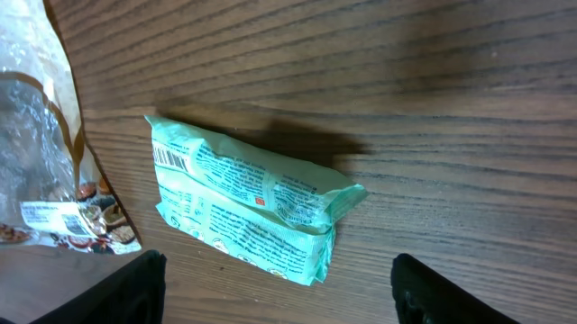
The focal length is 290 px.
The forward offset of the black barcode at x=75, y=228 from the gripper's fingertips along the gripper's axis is 0.113 meters.
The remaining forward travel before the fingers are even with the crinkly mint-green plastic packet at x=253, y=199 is 0.056 meters.
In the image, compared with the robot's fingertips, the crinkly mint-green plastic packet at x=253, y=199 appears higher.
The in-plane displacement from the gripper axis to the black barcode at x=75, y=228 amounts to 0.167 meters to the left and 0.072 meters down.
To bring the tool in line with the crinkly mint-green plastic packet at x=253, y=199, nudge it left.
